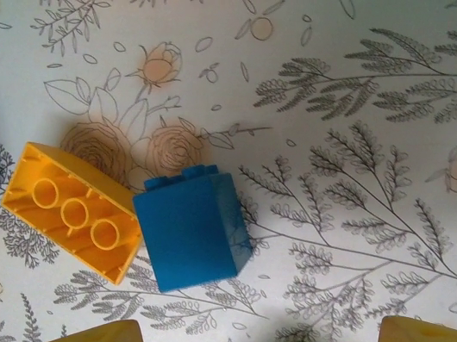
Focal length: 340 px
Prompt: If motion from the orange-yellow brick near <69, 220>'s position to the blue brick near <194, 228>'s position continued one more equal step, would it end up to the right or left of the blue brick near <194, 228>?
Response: Right.

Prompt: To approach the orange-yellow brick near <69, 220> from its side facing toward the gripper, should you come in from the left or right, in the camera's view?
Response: Right.

